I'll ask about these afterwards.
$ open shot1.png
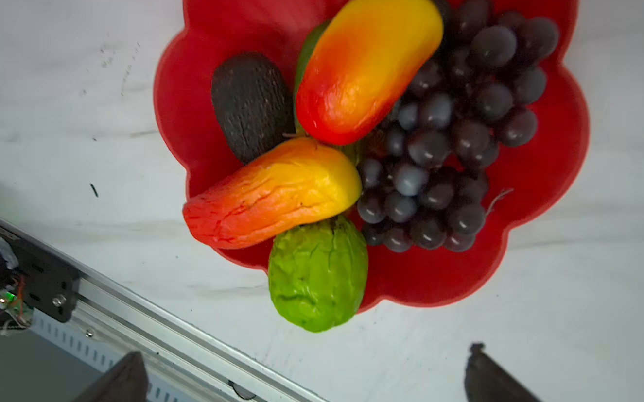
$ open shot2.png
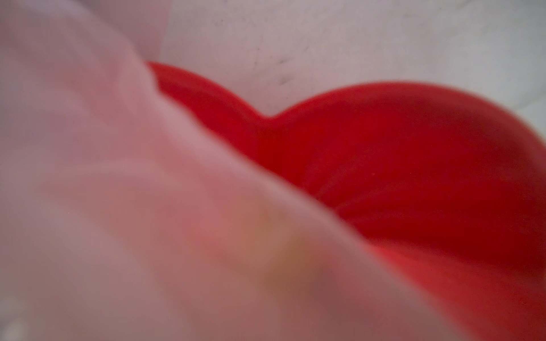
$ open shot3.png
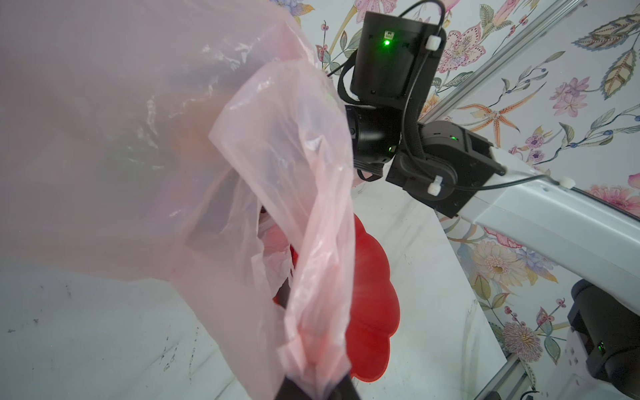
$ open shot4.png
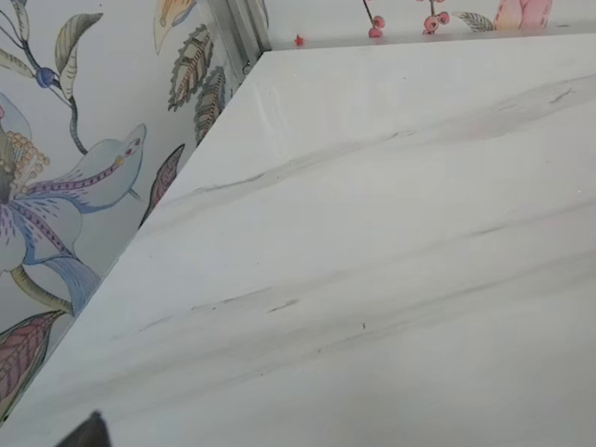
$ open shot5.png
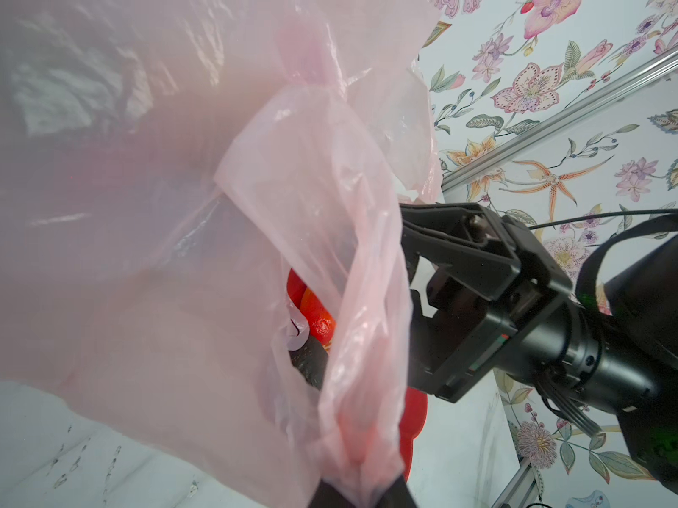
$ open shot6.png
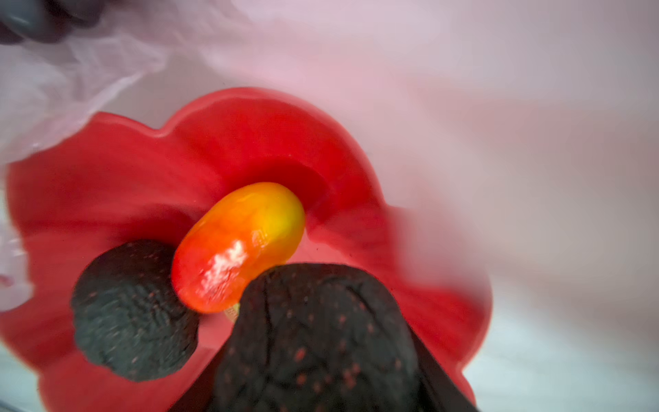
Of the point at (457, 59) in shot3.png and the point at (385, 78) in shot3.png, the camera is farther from the point at (457, 59) in shot3.png.
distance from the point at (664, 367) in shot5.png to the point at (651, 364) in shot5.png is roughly 7 mm
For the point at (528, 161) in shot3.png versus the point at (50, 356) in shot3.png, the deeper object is the point at (528, 161) in shot3.png.
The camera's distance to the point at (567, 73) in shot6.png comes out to 115 mm.
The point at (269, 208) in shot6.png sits 110 mm from the camera.
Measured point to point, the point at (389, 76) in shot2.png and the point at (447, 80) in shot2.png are 24 mm apart.
